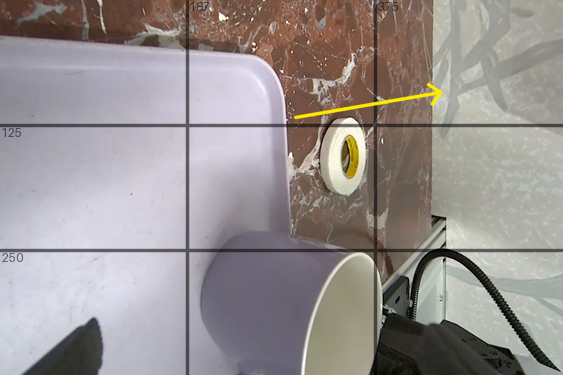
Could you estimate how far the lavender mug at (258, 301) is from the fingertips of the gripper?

90 millimeters

